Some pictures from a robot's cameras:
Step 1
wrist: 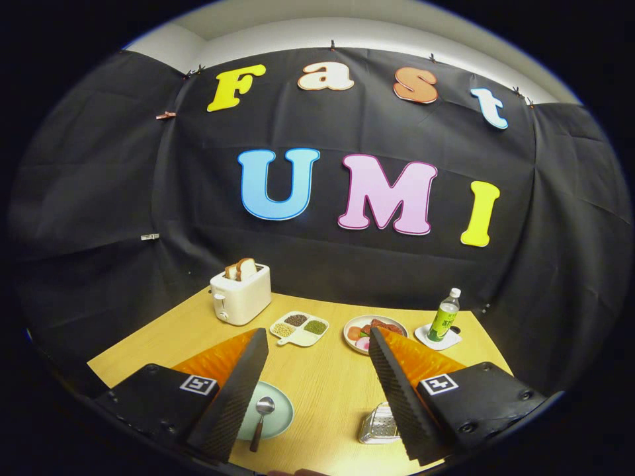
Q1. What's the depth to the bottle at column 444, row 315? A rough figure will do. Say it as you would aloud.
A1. Five hundred nine millimetres.

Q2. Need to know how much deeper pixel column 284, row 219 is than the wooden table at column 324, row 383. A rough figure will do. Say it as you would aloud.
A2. Four hundred fifty-six millimetres.

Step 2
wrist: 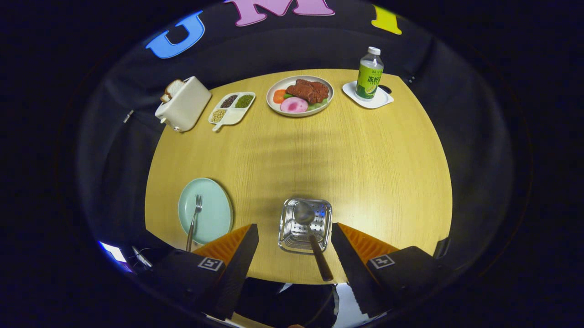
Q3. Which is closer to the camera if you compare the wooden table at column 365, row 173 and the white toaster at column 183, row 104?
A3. The wooden table.

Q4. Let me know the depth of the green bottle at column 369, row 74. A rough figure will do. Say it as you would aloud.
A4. Two hundred sixty-two millimetres.

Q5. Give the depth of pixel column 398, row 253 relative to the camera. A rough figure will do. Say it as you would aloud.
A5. Sixty-four millimetres.

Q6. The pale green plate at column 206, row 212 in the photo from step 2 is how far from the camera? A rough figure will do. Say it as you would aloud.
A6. Three hundred thirty-seven millimetres.

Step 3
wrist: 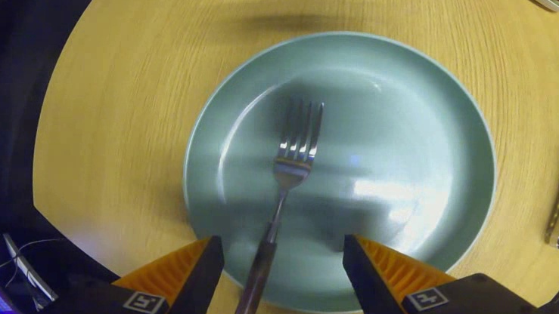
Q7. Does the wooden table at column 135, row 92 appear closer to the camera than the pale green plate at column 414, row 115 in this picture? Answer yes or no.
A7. No.

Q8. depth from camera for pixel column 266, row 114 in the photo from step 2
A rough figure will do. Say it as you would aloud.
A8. Four hundred nineteen millimetres.

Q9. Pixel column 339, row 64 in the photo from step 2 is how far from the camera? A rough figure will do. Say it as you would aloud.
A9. Four hundred seventy-seven millimetres.

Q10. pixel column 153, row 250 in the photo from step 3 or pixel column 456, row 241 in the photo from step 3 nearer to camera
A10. Pixel column 456, row 241 in the photo from step 3.

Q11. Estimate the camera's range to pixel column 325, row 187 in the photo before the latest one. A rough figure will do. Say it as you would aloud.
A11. Three hundred eleven millimetres.

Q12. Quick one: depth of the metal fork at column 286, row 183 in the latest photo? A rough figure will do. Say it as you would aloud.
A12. One hundred sixty-nine millimetres.

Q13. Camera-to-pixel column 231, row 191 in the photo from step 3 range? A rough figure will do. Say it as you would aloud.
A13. One hundred seventy-seven millimetres.

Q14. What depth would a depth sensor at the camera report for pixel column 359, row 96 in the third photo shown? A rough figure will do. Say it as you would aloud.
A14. One hundred sixty-one millimetres.

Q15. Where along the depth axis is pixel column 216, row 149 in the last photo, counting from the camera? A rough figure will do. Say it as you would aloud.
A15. One hundred seventy-three millimetres.

